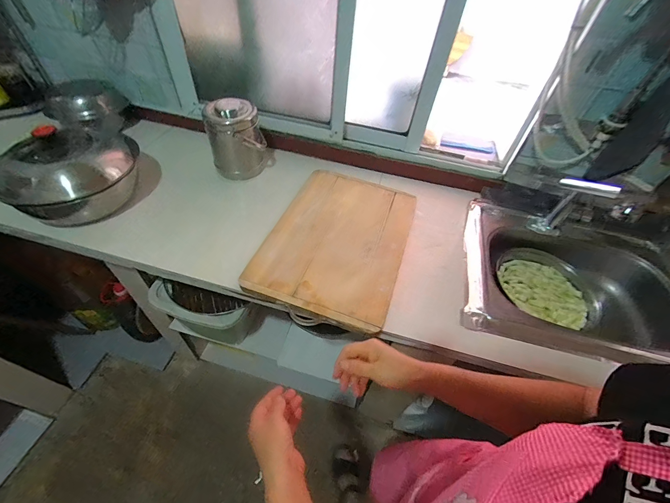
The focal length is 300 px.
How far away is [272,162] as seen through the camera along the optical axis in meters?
1.029

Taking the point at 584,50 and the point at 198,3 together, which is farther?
the point at 198,3

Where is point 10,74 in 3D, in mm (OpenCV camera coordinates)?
(-1194, -650, 1107)

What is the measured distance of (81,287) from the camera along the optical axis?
1231 mm

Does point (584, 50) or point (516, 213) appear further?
point (516, 213)

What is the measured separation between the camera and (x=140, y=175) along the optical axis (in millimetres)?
861

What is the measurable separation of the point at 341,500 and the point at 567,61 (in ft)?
4.813

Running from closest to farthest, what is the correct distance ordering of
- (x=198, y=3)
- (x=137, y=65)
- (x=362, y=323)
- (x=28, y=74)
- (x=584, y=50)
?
(x=362, y=323)
(x=584, y=50)
(x=198, y=3)
(x=137, y=65)
(x=28, y=74)

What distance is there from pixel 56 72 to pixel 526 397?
1656mm

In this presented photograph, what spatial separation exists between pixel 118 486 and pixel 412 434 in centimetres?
106.9

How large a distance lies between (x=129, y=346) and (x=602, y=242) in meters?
1.852

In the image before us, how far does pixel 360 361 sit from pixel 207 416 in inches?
44.85

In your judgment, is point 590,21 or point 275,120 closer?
point 590,21

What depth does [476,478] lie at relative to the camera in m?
0.288

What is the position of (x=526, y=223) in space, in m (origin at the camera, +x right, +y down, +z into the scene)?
(0.594, -0.088, 0.933)

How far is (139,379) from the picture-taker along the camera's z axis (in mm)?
1287

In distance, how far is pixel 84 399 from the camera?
117.9 centimetres

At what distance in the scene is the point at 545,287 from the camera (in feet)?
2.889

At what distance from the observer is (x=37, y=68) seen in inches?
44.55

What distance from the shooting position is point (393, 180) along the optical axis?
106.7 cm

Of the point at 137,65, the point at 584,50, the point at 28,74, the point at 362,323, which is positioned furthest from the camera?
the point at 28,74

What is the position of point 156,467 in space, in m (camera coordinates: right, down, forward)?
(-0.653, 0.788, 1.099)

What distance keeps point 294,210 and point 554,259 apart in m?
0.802
